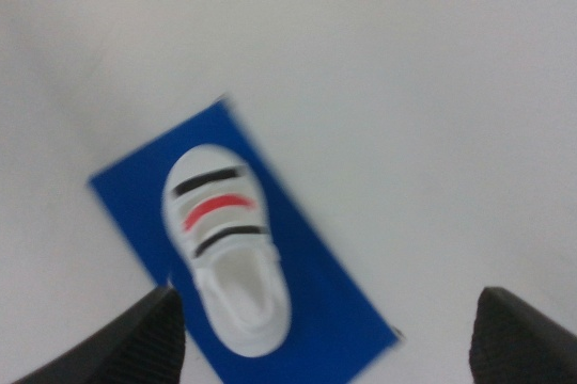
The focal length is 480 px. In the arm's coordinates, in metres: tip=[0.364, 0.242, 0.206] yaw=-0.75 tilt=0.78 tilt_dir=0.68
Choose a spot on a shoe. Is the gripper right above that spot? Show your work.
Shoe: at (224, 251)
Spot straight below the gripper: (274, 374)
Error right in the picture: about -0.031 m
Error up in the picture: about 0.053 m
Picture right, in the arm's axes = (cos(yaw), sin(yaw)) = (cos(-0.75), sin(-0.75)) = (0.732, -0.682)
Picture up, in the arm's axes = (-sin(yaw), cos(yaw)) = (0.682, 0.732)
Move = error right * picture right + error up * picture up = -0.031 * (0.732, -0.682) + 0.053 * (0.682, 0.732) = (0.013, 0.060) m
Goal = tip + move = (0.364, 0.242) + (0.013, 0.060) = (0.377, 0.302) m
Distance to move = sqrt(0.013^2 + 0.060^2) = 0.061 m
Lined up (within 0.02 m)? 0.061 >= 0.02, so no
